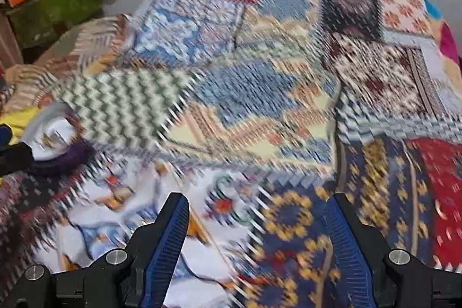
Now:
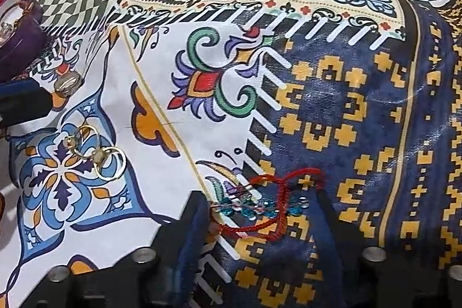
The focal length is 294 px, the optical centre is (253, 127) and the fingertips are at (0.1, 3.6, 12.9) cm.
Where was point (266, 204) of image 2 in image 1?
[261, 269]
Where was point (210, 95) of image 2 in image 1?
[227, 212]
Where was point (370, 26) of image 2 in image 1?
[314, 172]
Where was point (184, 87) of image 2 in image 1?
[212, 207]
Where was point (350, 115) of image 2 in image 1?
[303, 222]
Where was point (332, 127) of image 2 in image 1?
[294, 228]
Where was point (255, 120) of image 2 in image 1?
[252, 225]
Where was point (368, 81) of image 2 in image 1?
[312, 204]
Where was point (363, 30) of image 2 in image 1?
[310, 176]
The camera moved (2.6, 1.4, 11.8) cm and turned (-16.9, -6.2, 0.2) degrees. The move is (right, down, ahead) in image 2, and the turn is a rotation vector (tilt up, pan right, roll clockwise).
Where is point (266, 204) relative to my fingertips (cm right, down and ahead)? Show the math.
Match in image 1: (261, 269)
Lens distortion: too large to triangulate
Estimated depth ≈ 11.9 cm
Right of the camera = (x - centre x) · depth / focal length = (266 - 253) · 11.9 / 294 = 0.5 cm
Down from the camera = (y - centre y) · depth / focal length = (204 - 127) · 11.9 / 294 = 3.1 cm
Offset = (right, down, depth) - fingertips = (0.5, 3.1, 11.9) - (0.1, 3.6, 12.9) = (0.4, -0.5, -1.0) cm
If I closed now, would that point be between the fingertips? yes
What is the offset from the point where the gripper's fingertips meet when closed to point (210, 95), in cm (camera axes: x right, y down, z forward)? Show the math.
Match in image 1: (227, 212)
Lens distortion: small
Without the rotation = (227, 212) rotated by (16.9, 6.2, -0.2) degrees = (260, 123)
Disparity in x = 260 - 210 = 50 px
Pixels from centre = 260 - 253 = 7 px
Depth = (focal length · move right - pixels from centre · move ahead) / disparity = (294 · 2.6 - 7 · 11.8) / 50 = (764.4 - 82.6) / 50 = 681.8 / 50 = 13.6 cm
Right of the camera = (x - centre x) · depth / focal length = (210 - 253) · 13.6 / 294 = -2.0 cm
Down from the camera = (y - centre y) · depth / focal length = (95 - 127) · 13.6 / 294 = -1.5 cm
Offset = (right, down, depth) - fingertips = (-2.0, -1.5, 13.6) - (0.1, 3.6, 12.9) = (-2.1, -5.1, 0.7) cm
If I closed now, would that point be between the fingertips? no
